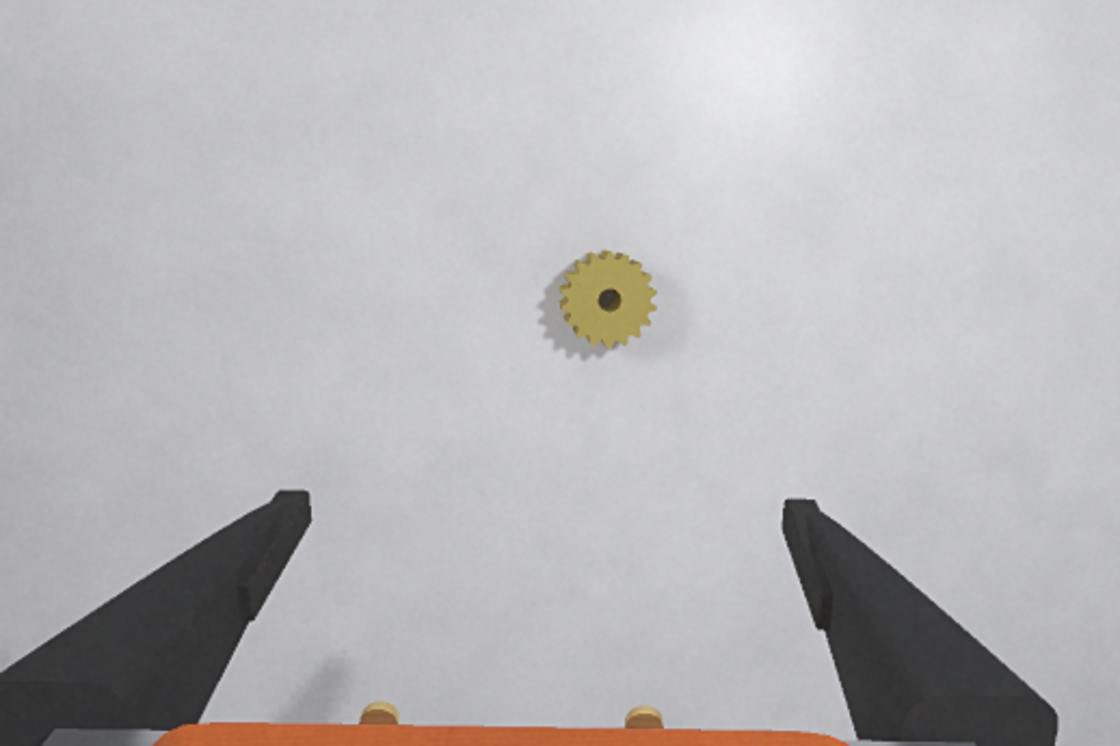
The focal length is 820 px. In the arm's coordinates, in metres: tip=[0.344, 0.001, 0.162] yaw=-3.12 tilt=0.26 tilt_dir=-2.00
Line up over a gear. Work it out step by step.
Gear: pixel (619, 310)
Where the gripper would land: (523, 344)
Error right in the picture: about 0.043 m
Error up in the picture: about 0.020 m
Picture right, in the arm's axes = (cos(yaw), sin(yaw)) = (cos(-3.12), sin(-3.12)) = (-1.000, -0.022)
Picture up, in the arm's axes = (-sin(yaw), cos(yaw)) = (0.022, -1.000)
Move = error right * picture right + error up * picture up = 0.043 * (-1.000, -0.022) + 0.020 * (0.022, -1.000) = (-0.043, -0.021) m
Goal = tip + move = (0.344, 0.001) + (-0.043, -0.021) = (0.301, -0.020) m
Length of the move = sqrt((-0.043)^2 + (-0.021)^2) = 0.048 m
Lined up before moving (within 0.02 m)? 0.048 >= 0.02, so no
